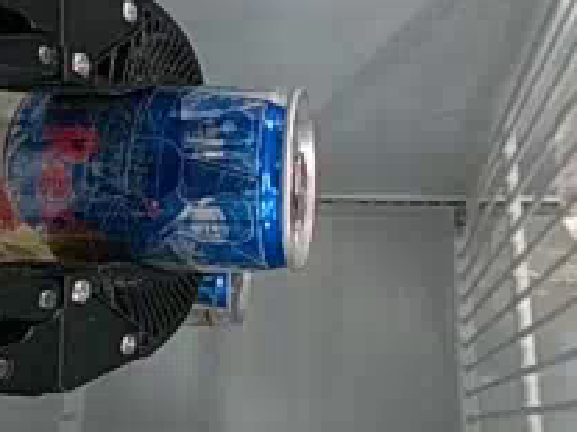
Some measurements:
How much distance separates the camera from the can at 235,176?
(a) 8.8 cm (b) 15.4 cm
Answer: b
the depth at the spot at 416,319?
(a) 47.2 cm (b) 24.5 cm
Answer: a
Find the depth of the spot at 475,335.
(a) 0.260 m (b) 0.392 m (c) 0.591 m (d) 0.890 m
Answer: b
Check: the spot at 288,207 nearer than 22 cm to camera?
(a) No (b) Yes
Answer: b
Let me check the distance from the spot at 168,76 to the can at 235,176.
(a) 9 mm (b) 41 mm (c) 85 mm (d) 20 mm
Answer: b
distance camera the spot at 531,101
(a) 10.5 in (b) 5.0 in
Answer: a
